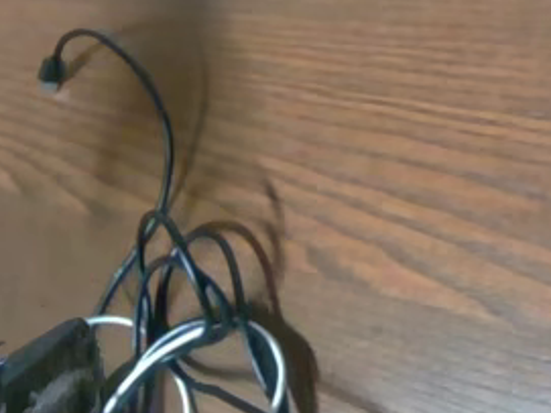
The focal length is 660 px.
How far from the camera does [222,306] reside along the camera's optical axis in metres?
0.346

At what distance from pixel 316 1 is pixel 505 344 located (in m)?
0.209

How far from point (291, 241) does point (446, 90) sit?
0.109m

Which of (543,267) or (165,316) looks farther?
(165,316)

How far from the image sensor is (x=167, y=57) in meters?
0.423

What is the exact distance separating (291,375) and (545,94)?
178 millimetres

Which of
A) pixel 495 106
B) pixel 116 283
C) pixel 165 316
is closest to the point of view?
pixel 495 106

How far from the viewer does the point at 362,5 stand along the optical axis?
34.3cm

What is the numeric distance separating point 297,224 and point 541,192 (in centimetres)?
12.5

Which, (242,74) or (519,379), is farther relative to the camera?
(242,74)

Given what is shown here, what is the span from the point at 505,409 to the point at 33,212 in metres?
0.334

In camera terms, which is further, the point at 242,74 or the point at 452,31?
the point at 242,74

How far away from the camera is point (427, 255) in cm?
29.6

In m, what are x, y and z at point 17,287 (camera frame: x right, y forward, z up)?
(-0.164, 0.462, -0.051)

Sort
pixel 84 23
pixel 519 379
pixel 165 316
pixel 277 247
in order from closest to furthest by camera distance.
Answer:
pixel 519 379 → pixel 277 247 → pixel 165 316 → pixel 84 23

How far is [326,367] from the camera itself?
1.039ft

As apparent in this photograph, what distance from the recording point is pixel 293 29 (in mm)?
367

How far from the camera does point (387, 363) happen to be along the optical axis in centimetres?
29.9

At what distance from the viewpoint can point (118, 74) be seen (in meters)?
0.448

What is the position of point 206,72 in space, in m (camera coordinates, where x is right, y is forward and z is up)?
(-0.040, 0.400, 0.081)

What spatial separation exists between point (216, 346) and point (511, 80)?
200mm

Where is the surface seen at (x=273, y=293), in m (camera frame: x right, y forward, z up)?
(0.001, 0.342, -0.043)

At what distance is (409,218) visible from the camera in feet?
0.997
